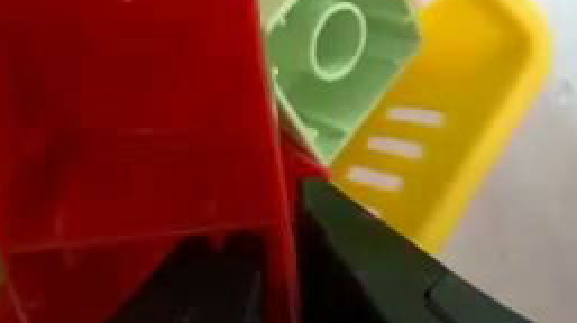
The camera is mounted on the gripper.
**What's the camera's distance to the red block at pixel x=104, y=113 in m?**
0.081 metres

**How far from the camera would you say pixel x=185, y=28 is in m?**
0.072 metres

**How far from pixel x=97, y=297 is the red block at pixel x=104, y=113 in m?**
0.022 metres

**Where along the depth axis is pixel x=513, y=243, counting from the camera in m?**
0.194 metres

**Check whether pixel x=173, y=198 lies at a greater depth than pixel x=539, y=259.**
no

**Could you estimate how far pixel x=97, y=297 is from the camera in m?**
0.085 metres

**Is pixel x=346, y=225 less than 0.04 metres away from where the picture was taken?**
no

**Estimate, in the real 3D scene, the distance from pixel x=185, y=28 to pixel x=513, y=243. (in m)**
0.143 metres

